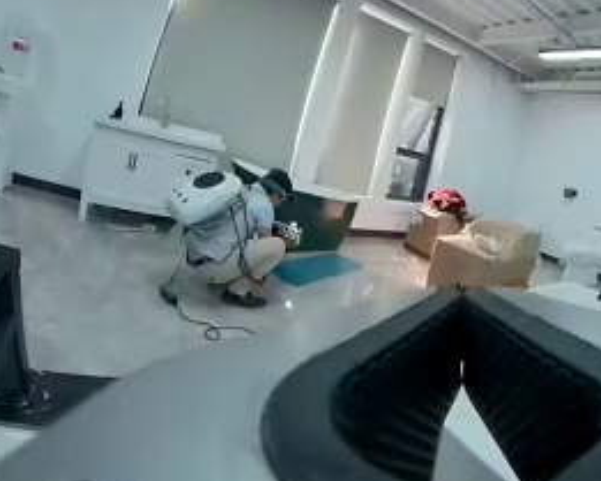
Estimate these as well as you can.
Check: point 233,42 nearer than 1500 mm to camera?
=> no
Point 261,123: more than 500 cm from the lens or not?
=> no
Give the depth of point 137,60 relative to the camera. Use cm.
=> About 300.2 cm from the camera.
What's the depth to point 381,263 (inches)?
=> About 138.3 in from the camera.
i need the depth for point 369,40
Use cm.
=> Depth: 352.9 cm.
